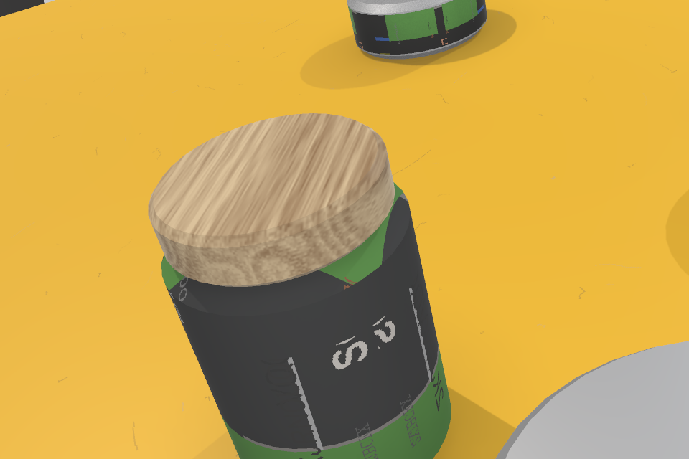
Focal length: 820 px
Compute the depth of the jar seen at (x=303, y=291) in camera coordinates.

0.193 m

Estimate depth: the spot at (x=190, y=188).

0.210 m

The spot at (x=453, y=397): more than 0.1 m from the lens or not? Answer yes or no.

yes

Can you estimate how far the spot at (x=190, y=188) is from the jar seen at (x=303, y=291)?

0.042 m

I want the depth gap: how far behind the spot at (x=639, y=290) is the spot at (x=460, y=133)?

0.123 m

